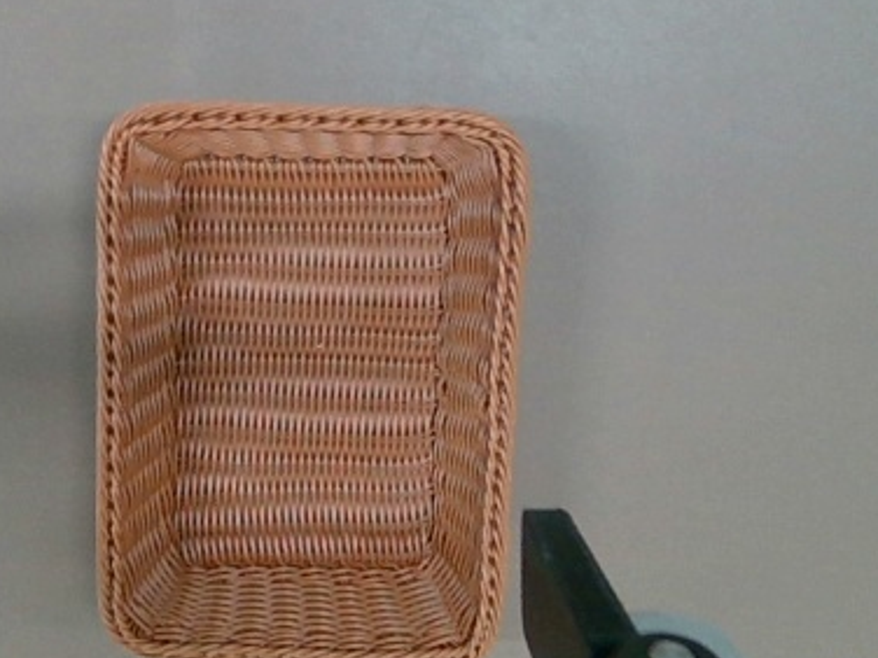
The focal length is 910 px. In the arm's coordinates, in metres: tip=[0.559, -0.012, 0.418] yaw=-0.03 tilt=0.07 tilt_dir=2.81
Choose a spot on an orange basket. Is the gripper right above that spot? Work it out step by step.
Orange basket: pixel (314, 264)
Spot straight below the gripper: (338, 232)
Error right in the image ≈ -0.015 m
Error up in the image ≈ -0.020 m
Image right, in the arm's axes = (cos(yaw), sin(yaw)) = (cos(-0.03), sin(-0.03)) = (1.000, -0.030)
Image up, in the arm's axes = (-sin(yaw), cos(yaw)) = (0.030, 1.000)
Move = error right * image right + error up * image up = -0.015 * (1.000, -0.030) + (-0.020) * (0.030, 1.000) = (-0.016, -0.020) m
New position = tip + move = (0.559, -0.012) + (-0.016, -0.020) = (0.543, -0.032) m
Length of the move = sqrt((-0.016)^2 + (-0.020)^2) = 0.026 m
Lined up (within 0.02 m)? 0.026 >= 0.02, so no
